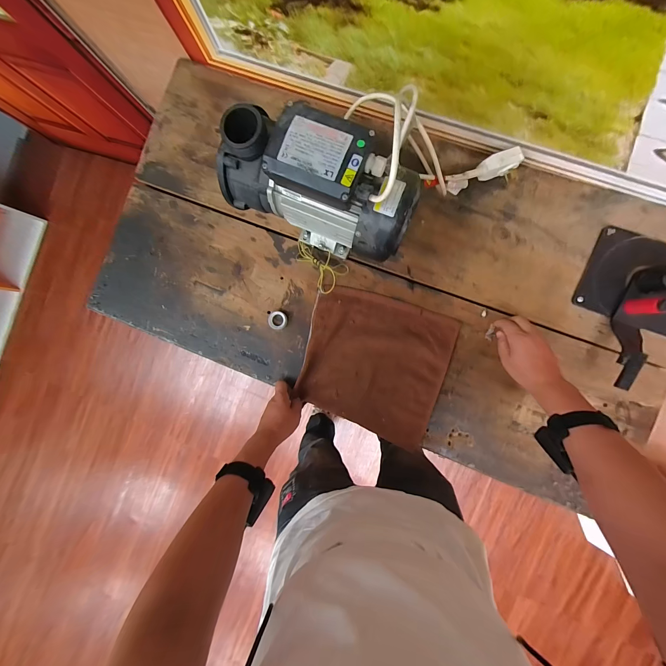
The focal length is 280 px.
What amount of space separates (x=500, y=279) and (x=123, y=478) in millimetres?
2012

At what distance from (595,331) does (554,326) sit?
70 millimetres

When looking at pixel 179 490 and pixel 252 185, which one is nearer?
pixel 252 185

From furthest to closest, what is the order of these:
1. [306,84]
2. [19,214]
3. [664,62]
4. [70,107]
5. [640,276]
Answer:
[19,214], [70,107], [306,84], [640,276], [664,62]

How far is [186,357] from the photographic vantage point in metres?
1.466

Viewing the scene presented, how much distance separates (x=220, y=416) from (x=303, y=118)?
54.57 inches

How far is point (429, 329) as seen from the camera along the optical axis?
1.854 feet

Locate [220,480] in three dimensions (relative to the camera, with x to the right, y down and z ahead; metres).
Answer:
(-0.167, 0.218, 0.414)

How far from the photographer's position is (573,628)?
1212 mm

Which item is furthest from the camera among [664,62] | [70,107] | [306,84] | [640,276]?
[70,107]

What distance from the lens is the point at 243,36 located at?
0.515 metres

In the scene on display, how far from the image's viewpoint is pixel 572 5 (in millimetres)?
315

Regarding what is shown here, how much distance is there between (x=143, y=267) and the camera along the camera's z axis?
62.8cm

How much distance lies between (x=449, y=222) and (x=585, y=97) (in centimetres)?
23.5

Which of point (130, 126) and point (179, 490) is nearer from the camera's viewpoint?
point (130, 126)

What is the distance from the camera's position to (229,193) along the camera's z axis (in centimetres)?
45.2

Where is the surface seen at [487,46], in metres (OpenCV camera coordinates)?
(0.213, -0.394, 0.385)

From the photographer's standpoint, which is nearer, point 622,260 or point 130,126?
point 622,260

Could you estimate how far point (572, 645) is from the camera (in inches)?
47.39

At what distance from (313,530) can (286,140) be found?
1.912ft

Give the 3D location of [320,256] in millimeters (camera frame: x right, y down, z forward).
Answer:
(-27, -162, 588)

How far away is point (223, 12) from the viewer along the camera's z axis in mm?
479

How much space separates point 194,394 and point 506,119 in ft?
5.227
